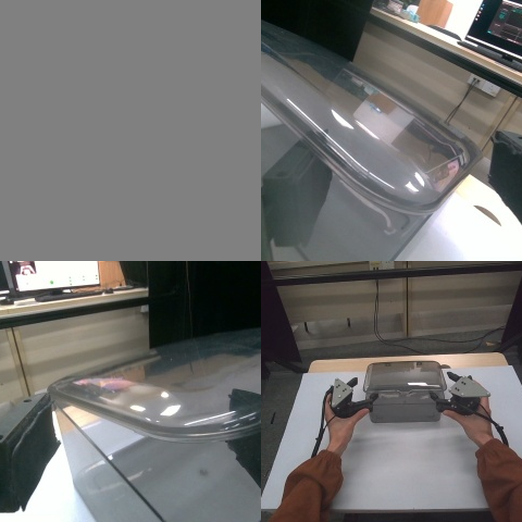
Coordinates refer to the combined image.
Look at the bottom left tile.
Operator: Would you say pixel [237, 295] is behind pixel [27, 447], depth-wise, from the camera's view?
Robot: yep
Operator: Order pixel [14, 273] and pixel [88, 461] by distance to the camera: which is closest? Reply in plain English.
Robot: Depth-wise, of pixel [14, 273] and pixel [88, 461], the nearer is pixel [88, 461].
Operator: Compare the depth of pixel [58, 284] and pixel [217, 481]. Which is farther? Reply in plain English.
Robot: Ranking pixel [58, 284] and pixel [217, 481] by depth, the farther comes out as pixel [58, 284].
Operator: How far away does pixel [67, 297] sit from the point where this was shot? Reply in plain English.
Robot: The camera's distance to pixel [67, 297] comes out to 146.6 centimetres.
